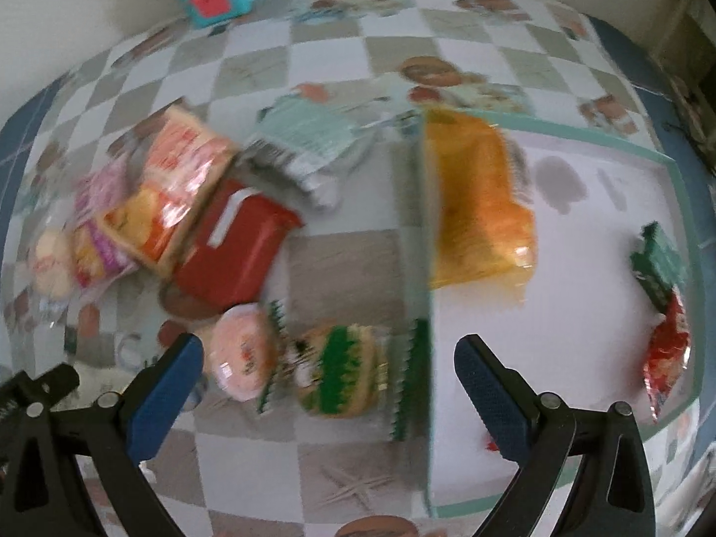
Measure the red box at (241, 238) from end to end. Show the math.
Actual size ≈ 6.6 cm
Opposite edges: (203, 301), (266, 197)
Apparent size = √((266 − 203)² + (301 − 197)²) = 122 px
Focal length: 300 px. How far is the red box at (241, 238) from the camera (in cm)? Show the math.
Distance = focal length × actual size / apparent size = 300 × 6.6 / 122 = 16.2 cm
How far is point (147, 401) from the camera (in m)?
0.06
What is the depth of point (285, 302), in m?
0.17
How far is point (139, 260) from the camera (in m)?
0.17
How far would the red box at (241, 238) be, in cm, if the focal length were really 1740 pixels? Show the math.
Distance = focal length × actual size / apparent size = 1740 × 6.6 / 122 = 94.1 cm
